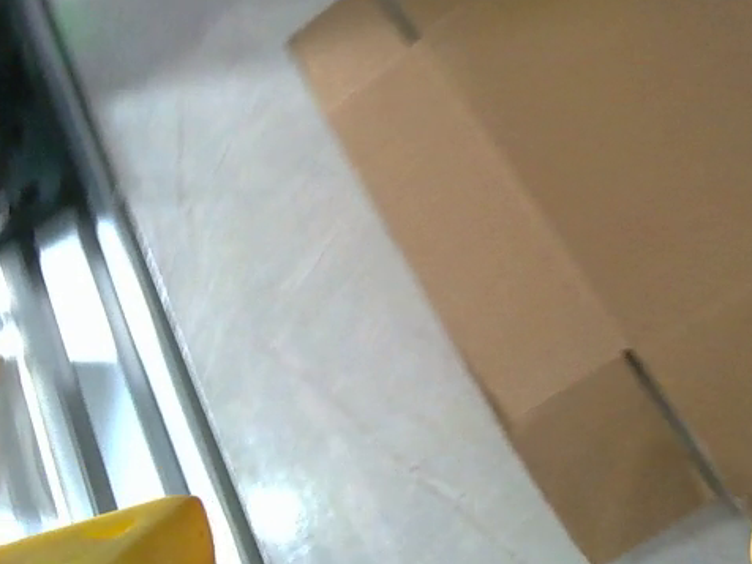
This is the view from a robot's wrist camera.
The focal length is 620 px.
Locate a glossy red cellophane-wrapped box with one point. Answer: I can't see the glossy red cellophane-wrapped box here.
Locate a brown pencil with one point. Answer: This image doesn't seem to have a brown pencil in it.
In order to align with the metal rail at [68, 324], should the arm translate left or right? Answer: Should be left.
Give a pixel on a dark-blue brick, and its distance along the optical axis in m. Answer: I can't spot any dark-blue brick.
